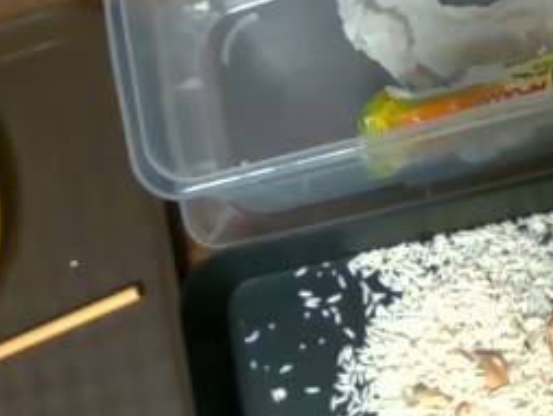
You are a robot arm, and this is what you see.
the camera and pixel (267,233) less than 50 centimetres apart? Answer: Yes
Pixel (298,312) — depth? A rough figure will do. Use a full sentence. Answer: The z-distance from the camera to pixel (298,312) is 34 centimetres.
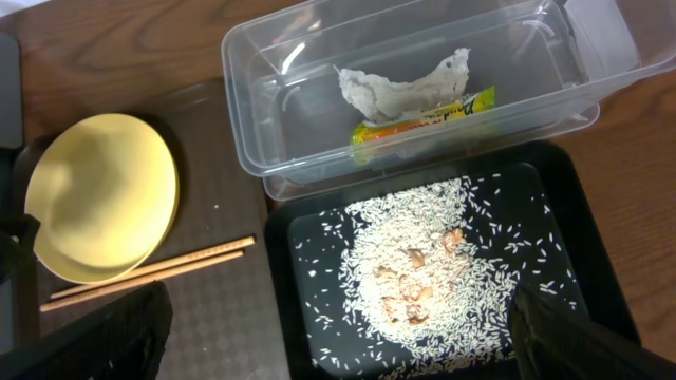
the camera and pixel (79,191) less than 20 centimetres apart? Answer: No
Pixel (142,355) — depth? A rough figure will do. Use a full sentence. Answer: The z-distance from the camera to pixel (142,355) is 8 centimetres.
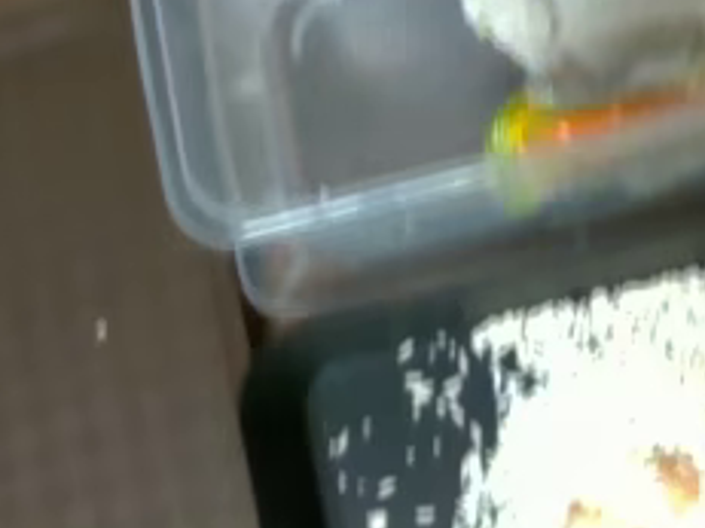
the camera and pixel (273,141) less than 70 centimetres apart? Answer: Yes
Pixel (7,233) — depth? A rough figure will do. Use a full sentence. Answer: The z-distance from the camera to pixel (7,233) is 39 centimetres.
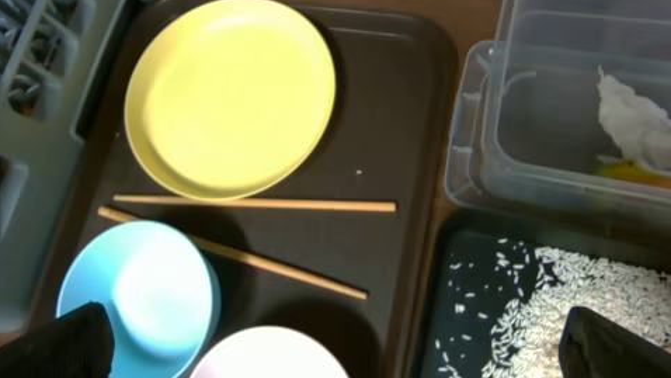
the camera and pixel (86,54) less than 90 centimetres apart? Answer: Yes
Pixel (459,158) — depth? A rough figure will do. Use a full sentence. Answer: The z-distance from the camera to pixel (459,158) is 36 centimetres.
